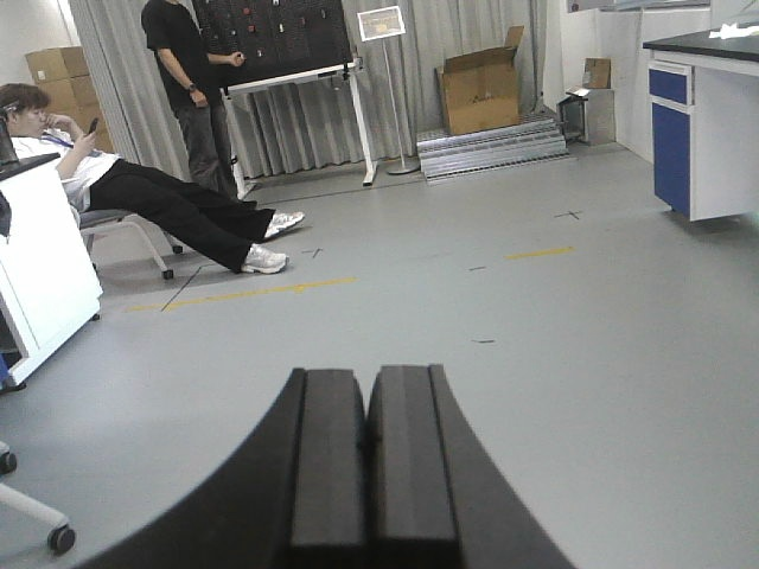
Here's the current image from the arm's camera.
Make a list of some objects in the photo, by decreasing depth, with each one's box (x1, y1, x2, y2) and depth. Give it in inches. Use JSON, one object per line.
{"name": "cardboard box", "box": [439, 26, 523, 135], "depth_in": 157.9}
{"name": "metal profile stack", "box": [417, 115, 568, 184], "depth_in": 157.5}
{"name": "cardboard box", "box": [582, 58, 611, 89], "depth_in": 155.3}
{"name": "office chair", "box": [78, 210, 183, 280], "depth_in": 114.1}
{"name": "white cabinet", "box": [0, 155, 102, 386], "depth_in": 95.2}
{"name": "blue white lab bench", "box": [643, 31, 759, 220], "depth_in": 83.1}
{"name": "office chair", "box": [0, 441, 76, 555], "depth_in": 54.8}

